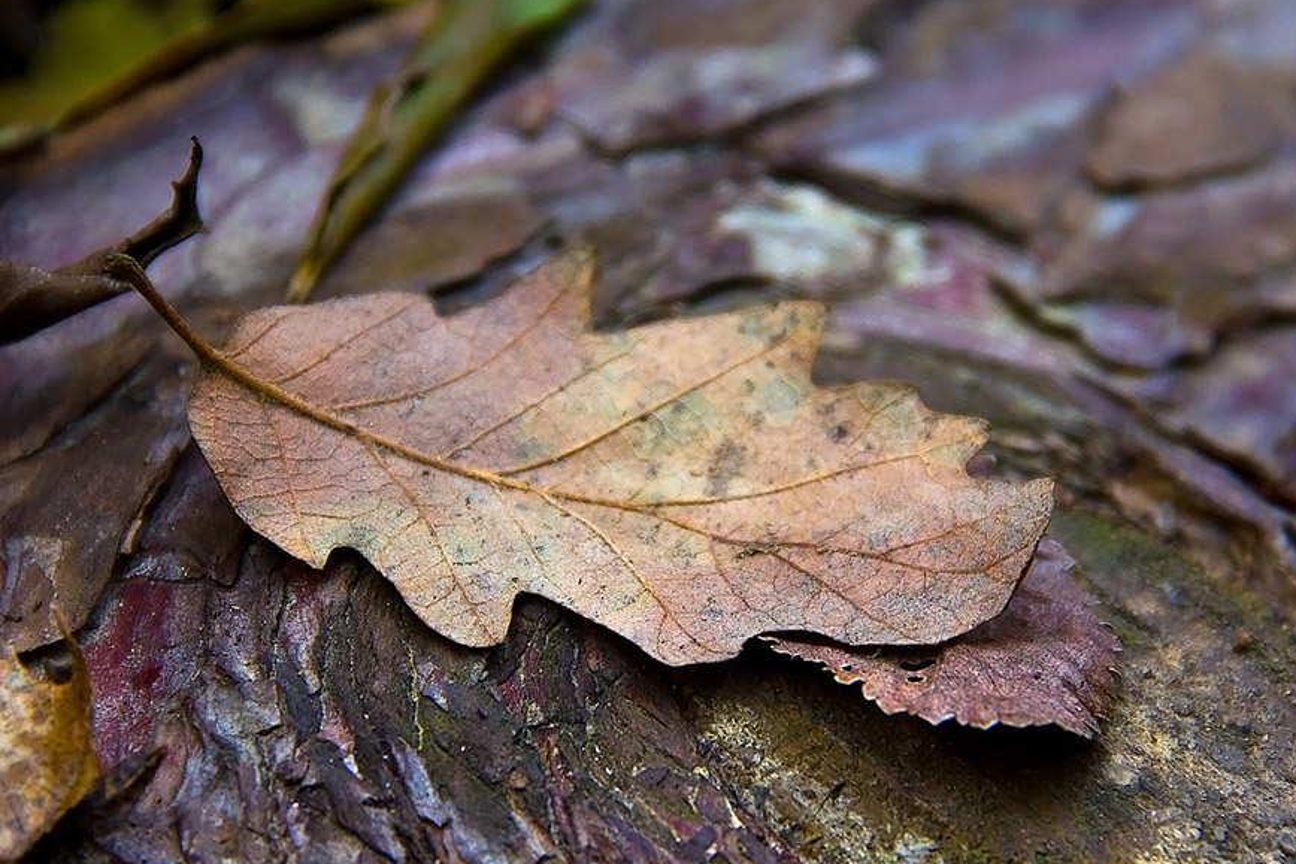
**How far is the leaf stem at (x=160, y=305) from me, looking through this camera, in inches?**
Close to 6.7 inches.

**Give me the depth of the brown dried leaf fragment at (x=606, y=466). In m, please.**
Depth: 0.174 meters.

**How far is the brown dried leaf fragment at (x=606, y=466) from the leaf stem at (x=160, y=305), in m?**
They're about 0.040 meters apart.

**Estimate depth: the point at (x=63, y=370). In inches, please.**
Roughly 7.4 inches from the viewpoint.

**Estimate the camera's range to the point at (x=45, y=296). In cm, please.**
About 17.7 centimeters from the camera.

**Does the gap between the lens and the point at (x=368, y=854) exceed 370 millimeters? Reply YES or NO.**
NO.

